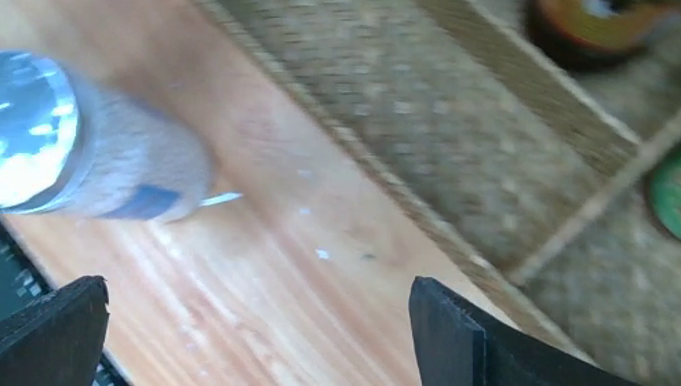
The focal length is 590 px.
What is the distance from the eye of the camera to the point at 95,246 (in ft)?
1.14

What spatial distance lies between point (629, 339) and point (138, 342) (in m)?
0.27

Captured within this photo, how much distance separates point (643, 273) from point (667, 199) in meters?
0.05

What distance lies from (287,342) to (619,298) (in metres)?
0.17

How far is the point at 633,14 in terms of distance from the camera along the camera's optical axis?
238 millimetres

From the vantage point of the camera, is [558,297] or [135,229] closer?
[558,297]

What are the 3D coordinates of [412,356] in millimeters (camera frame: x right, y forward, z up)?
(38, 322, -88)

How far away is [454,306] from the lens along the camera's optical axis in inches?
4.65

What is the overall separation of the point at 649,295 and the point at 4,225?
0.37 meters

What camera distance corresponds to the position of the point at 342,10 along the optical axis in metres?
0.34

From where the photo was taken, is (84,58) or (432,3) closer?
(432,3)

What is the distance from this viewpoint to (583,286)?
31.5 centimetres

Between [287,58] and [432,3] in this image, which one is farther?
[287,58]

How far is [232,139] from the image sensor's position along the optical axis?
343 mm

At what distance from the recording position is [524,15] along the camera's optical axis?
12.77 inches

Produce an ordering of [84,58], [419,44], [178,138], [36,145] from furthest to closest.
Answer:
[84,58]
[419,44]
[178,138]
[36,145]

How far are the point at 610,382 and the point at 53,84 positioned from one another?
0.616ft

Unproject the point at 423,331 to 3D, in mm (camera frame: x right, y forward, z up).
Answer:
(19, 137, -32)

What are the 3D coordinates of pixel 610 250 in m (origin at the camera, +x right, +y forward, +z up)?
(0.136, 0.315, -0.029)

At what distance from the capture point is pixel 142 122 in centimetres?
25.7

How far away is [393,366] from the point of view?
322 mm

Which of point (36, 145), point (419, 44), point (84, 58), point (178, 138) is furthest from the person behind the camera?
point (84, 58)

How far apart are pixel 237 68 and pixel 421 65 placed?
0.10 meters
